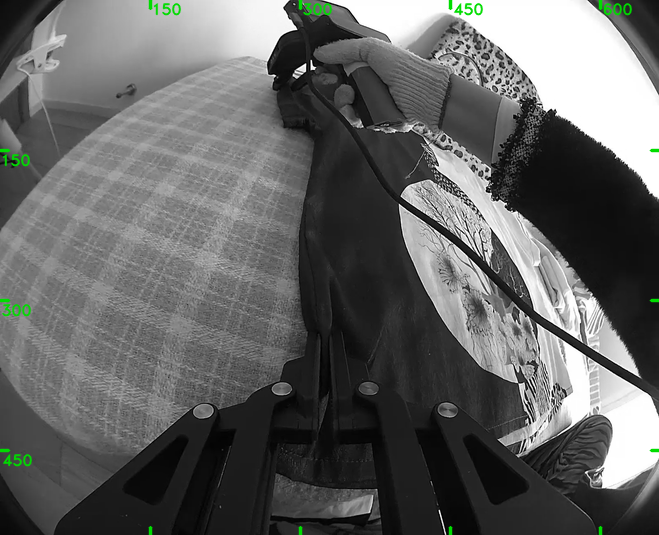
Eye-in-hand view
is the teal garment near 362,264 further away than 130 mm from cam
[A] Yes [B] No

[A] Yes

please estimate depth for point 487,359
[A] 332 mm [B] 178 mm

[B] 178 mm

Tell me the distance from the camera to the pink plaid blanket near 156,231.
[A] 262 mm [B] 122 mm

[B] 122 mm

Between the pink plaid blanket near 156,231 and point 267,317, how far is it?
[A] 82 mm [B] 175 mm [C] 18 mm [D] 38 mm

[A] 82 mm

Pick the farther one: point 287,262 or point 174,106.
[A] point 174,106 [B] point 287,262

[A] point 174,106

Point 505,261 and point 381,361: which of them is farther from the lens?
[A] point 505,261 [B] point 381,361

[A] point 505,261

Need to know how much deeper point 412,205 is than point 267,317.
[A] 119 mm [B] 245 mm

[A] 119 mm

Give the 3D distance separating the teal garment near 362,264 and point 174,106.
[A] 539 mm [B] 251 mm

[B] 251 mm

